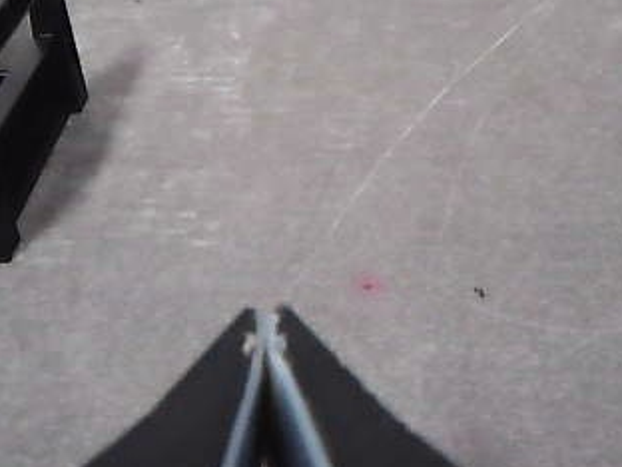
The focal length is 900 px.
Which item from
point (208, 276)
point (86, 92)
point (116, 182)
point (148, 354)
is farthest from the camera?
point (86, 92)

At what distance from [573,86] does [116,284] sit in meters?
0.218

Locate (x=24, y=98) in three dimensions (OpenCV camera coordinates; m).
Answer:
(-0.116, -0.055, 0.357)

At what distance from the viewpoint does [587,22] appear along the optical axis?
1.459 feet

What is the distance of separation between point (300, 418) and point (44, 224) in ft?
0.897

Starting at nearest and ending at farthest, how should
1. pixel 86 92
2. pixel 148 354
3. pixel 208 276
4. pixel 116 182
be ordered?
pixel 148 354 < pixel 208 276 < pixel 116 182 < pixel 86 92

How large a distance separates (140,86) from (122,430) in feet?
0.680

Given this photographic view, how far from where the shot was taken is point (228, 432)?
93mm

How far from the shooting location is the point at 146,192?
36.2cm

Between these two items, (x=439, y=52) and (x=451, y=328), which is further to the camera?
(x=439, y=52)

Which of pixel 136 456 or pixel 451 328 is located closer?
pixel 136 456

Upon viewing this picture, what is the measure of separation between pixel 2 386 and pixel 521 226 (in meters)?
0.186

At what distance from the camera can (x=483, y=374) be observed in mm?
278

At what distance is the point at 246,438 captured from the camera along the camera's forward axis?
103mm

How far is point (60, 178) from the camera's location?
14.70 inches

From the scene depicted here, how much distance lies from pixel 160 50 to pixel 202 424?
385 millimetres

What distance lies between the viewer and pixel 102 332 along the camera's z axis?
0.302 meters

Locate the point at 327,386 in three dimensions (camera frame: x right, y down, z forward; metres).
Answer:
(0.002, 0.017, 0.105)

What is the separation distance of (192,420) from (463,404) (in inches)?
7.34

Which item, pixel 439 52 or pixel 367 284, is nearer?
pixel 367 284

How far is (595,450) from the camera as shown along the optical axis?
0.256 meters

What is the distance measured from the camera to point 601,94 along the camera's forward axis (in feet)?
1.289

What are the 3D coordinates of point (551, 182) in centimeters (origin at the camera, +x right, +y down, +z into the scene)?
(9.1, -2.0, 34.7)
